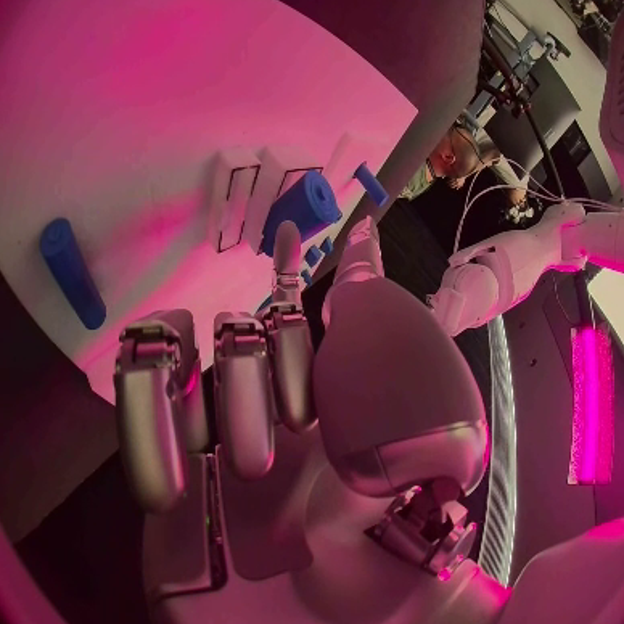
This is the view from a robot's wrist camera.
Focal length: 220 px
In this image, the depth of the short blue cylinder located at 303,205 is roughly 0.12m.
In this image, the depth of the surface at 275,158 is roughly 0.11m.
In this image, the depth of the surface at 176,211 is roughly 0.10m.
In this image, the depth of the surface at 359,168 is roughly 0.21m.
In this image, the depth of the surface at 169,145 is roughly 0.07m.
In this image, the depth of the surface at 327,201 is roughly 0.13m.
